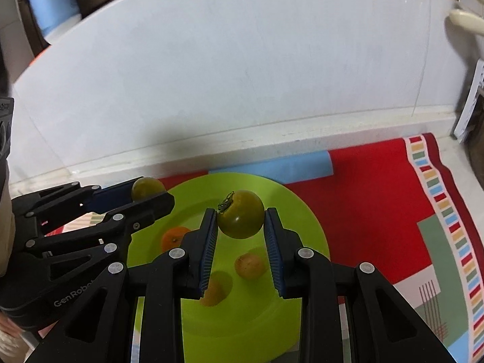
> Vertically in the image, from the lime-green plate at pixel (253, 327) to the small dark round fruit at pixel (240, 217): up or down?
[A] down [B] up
B
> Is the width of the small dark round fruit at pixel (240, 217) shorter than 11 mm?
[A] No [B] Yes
A
